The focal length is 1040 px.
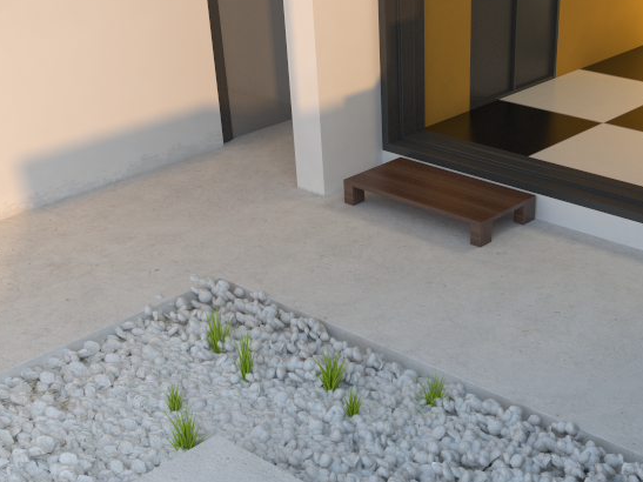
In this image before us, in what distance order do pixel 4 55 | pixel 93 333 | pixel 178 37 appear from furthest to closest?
1. pixel 178 37
2. pixel 4 55
3. pixel 93 333

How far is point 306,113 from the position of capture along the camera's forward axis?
433 centimetres

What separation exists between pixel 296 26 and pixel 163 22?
73 centimetres

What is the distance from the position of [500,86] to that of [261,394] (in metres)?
2.63

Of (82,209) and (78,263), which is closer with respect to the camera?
(78,263)

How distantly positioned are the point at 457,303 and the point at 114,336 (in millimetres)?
1130

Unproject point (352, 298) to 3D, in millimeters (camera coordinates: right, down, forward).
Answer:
(104, 193, 3544)

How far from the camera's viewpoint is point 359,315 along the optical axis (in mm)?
3425

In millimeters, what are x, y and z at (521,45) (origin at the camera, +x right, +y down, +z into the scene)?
(976, -943, 5173)

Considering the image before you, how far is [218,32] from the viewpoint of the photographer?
4922 millimetres

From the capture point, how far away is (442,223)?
4.09 meters

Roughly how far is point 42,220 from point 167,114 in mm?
799

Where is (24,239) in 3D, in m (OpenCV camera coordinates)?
(-1.13, 0.00, 4.15)

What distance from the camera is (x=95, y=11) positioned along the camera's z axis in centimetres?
443

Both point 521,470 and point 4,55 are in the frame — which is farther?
point 4,55

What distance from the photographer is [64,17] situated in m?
4.34

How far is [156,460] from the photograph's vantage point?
9.15 ft

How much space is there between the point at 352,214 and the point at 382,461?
5.61 ft

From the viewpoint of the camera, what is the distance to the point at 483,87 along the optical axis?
16.5 ft

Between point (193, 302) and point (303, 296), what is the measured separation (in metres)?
0.38

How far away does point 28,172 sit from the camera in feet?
14.4

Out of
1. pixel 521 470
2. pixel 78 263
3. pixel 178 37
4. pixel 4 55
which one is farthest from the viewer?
pixel 178 37
